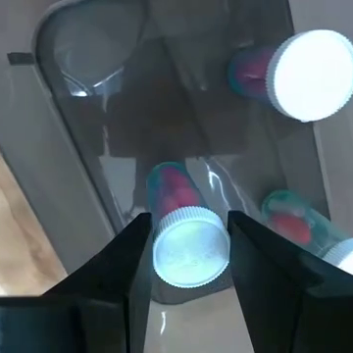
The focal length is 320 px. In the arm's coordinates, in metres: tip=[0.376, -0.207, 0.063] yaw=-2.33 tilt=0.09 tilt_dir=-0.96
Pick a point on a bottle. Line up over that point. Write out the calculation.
Bottle: pixel (185, 240)
Spot straight below the gripper: (196, 229)
Gap right in the image ≈ -0.005 m
Gap up in the image ≈ 0.002 m
Image right, in the arm's axes = (cos(yaw), sin(yaw)) = (cos(-2.33), sin(-2.33)) = (-0.688, -0.725)
Image up, in the arm's axes = (-sin(yaw), cos(yaw)) = (0.725, -0.688)
Move = gap right * image right + gap up * image up = -0.005 * (-0.688, -0.725) + 0.002 * (0.725, -0.688) = (0.005, 0.002) m
New position = tip + move = (0.376, -0.207) + (0.005, 0.002) = (0.381, -0.205) m
Distance to move = sqrt(0.005^2 + 0.002^2) = 0.005 m
Lined up before moving (within 0.02 m)? 0.005 < 0.02, so yes
